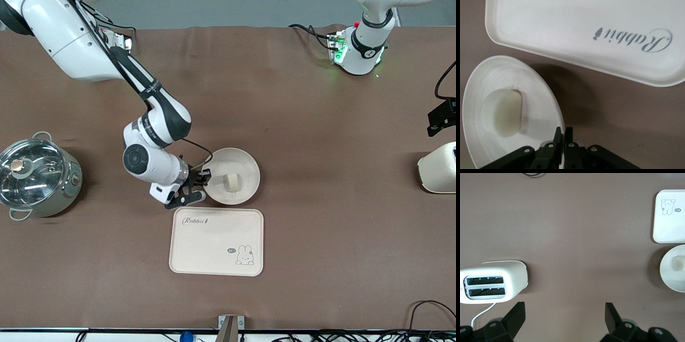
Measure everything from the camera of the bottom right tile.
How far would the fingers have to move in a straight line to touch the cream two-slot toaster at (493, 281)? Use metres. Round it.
0.44
